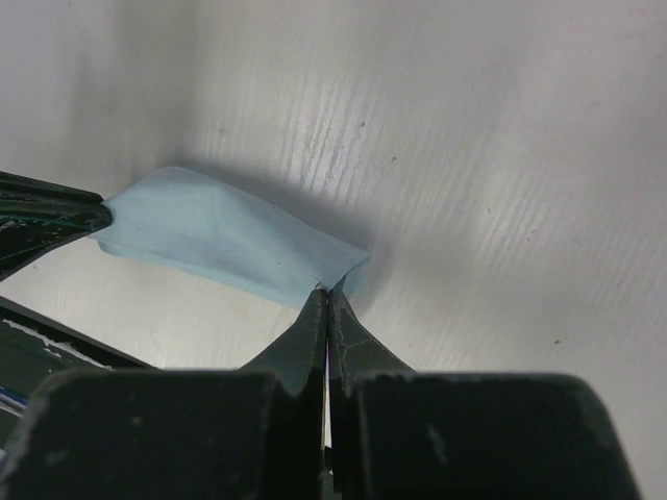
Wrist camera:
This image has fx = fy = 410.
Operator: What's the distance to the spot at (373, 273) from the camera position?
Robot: roughly 19.5 centimeters
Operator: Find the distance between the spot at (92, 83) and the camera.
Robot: roughly 21.4 centimeters
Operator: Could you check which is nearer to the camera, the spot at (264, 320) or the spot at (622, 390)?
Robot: the spot at (622, 390)
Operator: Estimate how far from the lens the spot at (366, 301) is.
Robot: roughly 20.0 centimeters
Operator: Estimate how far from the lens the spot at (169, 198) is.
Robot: roughly 18.3 centimeters
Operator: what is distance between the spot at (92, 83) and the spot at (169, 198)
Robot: roughly 9.0 centimeters
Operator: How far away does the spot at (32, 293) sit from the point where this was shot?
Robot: roughly 26.6 centimeters
